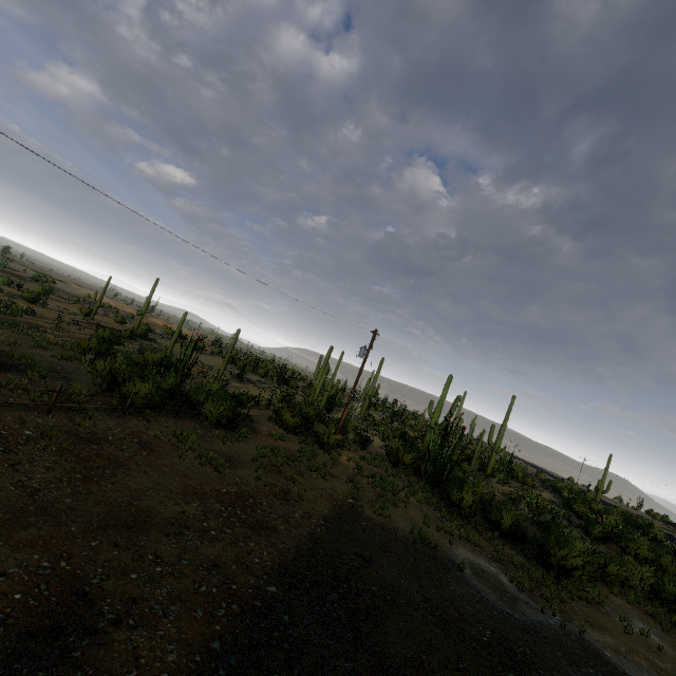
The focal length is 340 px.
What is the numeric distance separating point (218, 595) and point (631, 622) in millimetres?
16415

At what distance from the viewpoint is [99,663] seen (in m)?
4.10

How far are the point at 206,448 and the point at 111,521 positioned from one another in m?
6.12

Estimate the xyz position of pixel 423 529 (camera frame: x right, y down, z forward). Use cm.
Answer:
(352, 795, 1401)

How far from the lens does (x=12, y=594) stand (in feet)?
14.9

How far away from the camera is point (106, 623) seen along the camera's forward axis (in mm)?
4641

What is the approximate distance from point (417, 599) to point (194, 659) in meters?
5.88

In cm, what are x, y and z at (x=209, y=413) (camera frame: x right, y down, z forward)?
(-595, 350, 1566)

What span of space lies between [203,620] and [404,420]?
207 feet

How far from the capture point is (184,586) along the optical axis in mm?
5871

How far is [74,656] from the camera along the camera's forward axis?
4082 mm

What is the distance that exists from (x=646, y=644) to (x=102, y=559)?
56.1 feet

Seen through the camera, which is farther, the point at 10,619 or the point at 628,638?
the point at 628,638

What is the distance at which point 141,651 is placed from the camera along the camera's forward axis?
4418 millimetres

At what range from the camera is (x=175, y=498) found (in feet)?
28.7

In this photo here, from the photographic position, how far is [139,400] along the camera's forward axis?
511 inches

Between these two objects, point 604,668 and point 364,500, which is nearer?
point 604,668

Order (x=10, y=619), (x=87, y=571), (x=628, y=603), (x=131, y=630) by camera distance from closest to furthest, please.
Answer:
(x=10, y=619)
(x=131, y=630)
(x=87, y=571)
(x=628, y=603)

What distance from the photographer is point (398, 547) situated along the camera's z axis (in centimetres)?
1123

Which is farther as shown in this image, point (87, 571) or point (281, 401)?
point (281, 401)

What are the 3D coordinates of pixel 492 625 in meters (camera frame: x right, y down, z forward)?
(3.97, 7.38, 8.66)

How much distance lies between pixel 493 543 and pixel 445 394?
10708mm

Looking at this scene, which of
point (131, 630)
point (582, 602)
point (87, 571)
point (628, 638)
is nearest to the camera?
point (131, 630)
